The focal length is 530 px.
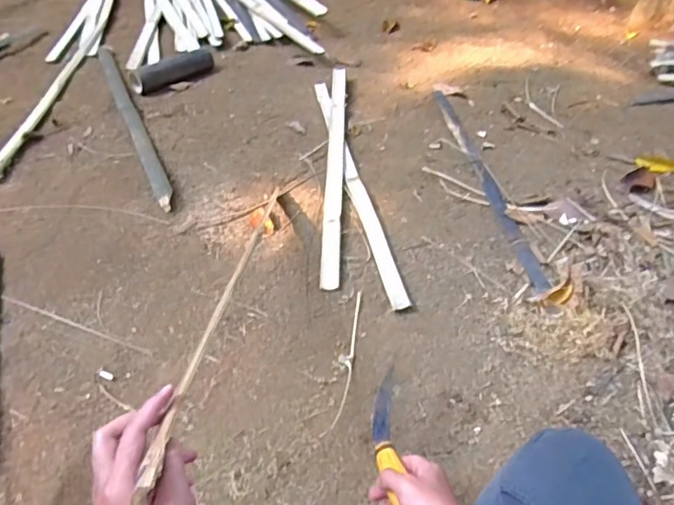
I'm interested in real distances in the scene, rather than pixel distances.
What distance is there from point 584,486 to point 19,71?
180.5 cm

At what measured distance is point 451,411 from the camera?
2.823ft

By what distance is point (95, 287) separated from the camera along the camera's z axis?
1.019m

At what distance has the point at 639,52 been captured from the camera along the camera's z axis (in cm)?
204.3

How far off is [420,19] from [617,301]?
5.442ft

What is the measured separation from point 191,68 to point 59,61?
0.450 meters

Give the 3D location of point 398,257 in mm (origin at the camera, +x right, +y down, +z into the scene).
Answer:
(127, 11, 1098)

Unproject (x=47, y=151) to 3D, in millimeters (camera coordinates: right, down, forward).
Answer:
(-712, -249, 1333)

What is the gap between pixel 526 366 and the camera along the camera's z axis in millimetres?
906

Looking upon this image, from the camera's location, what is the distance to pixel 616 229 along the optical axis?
1.159 meters

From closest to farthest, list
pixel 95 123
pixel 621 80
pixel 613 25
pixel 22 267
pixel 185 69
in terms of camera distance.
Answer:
pixel 22 267 → pixel 95 123 → pixel 185 69 → pixel 621 80 → pixel 613 25

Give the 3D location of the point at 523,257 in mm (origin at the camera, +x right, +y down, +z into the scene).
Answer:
(387, 11, 1099)

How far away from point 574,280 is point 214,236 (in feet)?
2.374

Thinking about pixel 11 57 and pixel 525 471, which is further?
pixel 11 57

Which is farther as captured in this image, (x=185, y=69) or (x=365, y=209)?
(x=185, y=69)

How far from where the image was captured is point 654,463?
2.585 ft

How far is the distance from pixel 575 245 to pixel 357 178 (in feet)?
1.664

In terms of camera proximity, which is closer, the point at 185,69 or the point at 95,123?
the point at 95,123

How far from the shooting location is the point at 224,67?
1732 millimetres

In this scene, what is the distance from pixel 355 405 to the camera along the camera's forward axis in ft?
2.818

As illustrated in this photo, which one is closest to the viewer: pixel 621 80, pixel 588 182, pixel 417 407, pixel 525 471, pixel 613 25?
pixel 525 471

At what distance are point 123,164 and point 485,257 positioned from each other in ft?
2.834

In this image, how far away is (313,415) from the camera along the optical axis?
841 mm
